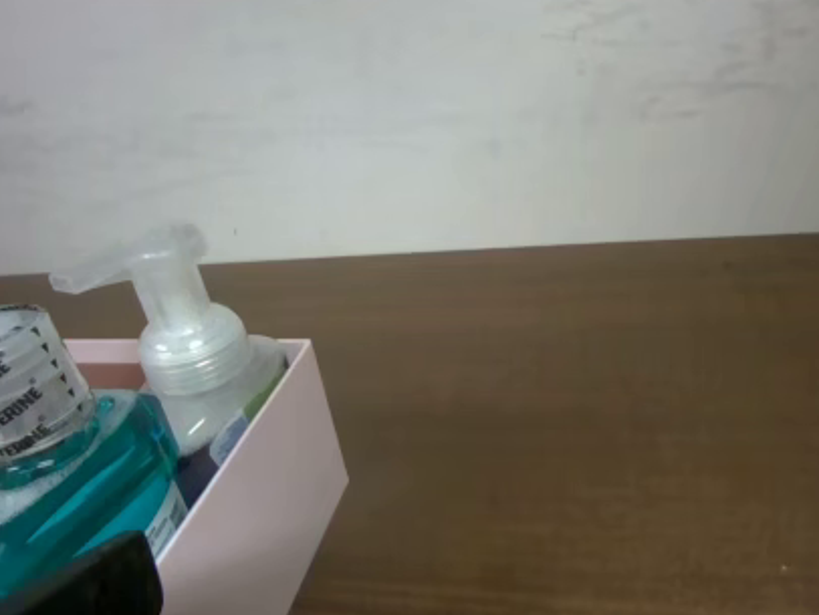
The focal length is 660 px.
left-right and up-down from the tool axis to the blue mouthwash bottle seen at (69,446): left: 11.4 cm, down: 3.7 cm
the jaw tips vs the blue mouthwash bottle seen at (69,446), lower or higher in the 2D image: lower
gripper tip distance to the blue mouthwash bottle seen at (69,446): 14.5 cm
